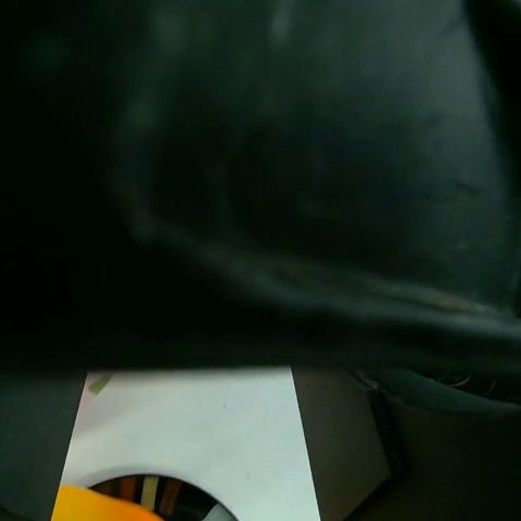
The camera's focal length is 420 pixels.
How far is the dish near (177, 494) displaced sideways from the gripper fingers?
Left by 22mm
